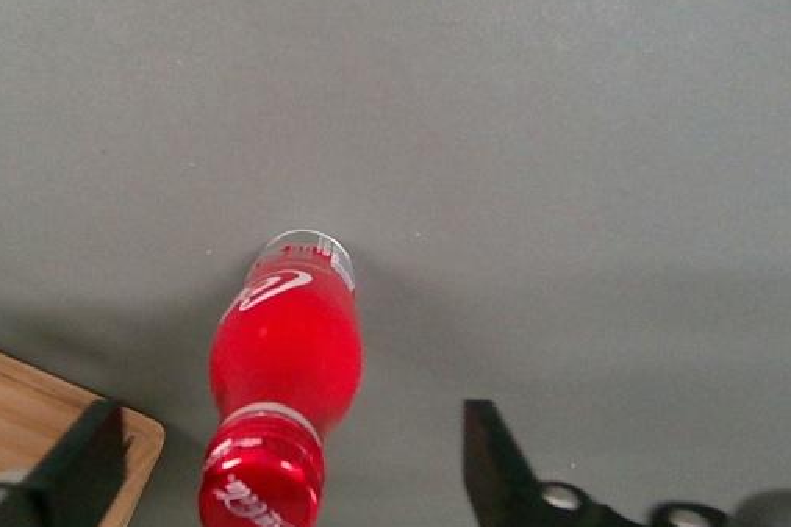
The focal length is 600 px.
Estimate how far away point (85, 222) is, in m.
0.312
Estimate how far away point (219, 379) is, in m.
0.183
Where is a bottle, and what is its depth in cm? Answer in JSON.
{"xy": [288, 347], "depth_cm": 18.3}
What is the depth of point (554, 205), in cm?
31.0
